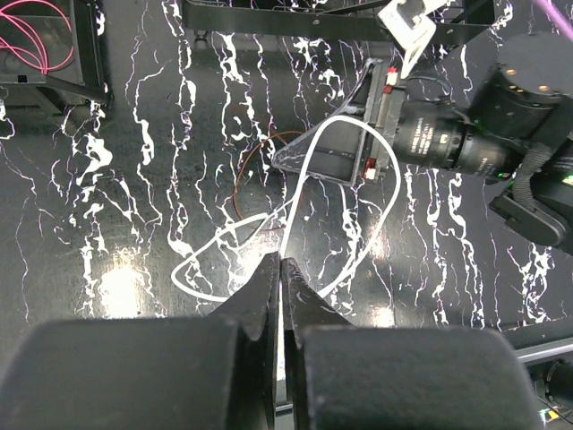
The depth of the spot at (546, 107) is 22 centimetres.
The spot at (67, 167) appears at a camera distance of 38 centimetres.
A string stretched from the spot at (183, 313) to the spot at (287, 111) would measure 28 centimetres.
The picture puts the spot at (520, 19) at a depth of 56 centimetres.
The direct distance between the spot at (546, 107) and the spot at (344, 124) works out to 14 centimetres.
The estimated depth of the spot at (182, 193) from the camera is 41 centimetres.
